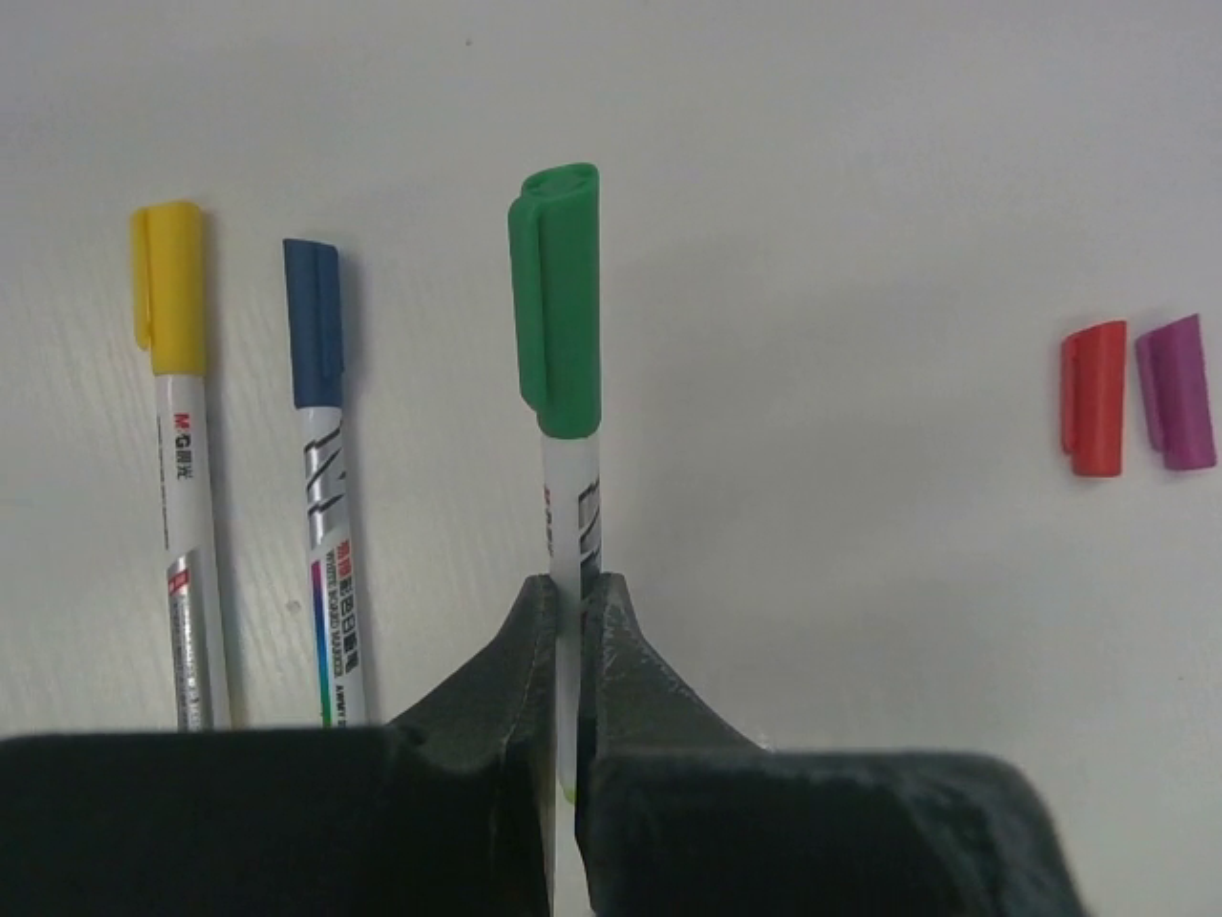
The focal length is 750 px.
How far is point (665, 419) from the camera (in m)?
0.190
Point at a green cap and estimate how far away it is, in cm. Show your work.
Pixel: (554, 218)
Edges: (553, 169), (555, 438)
Apparent span = √((555 − 553)² + (438 − 169)²) = 269 px
Real span ≈ 4.1 cm
Depth = focal length × real span / apparent span = 750 × 4.1 / 269 = 11.4 cm
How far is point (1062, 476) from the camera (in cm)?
20.0
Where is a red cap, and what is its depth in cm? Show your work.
Pixel: (1093, 354)
Edges: (1088, 476), (1094, 327)
Apparent span = √((1094 − 1088)² + (476 − 327)²) = 149 px
Real span ≈ 3.9 cm
Depth = focal length × real span / apparent span = 750 × 3.9 / 149 = 19.6 cm
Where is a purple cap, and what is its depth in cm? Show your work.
Pixel: (1169, 352)
Edges: (1166, 324), (1184, 469)
Apparent span = √((1184 − 1166)² + (469 − 324)²) = 146 px
Real span ≈ 3.9 cm
Depth = focal length × real span / apparent span = 750 × 3.9 / 146 = 20.0 cm
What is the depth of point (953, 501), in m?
0.197
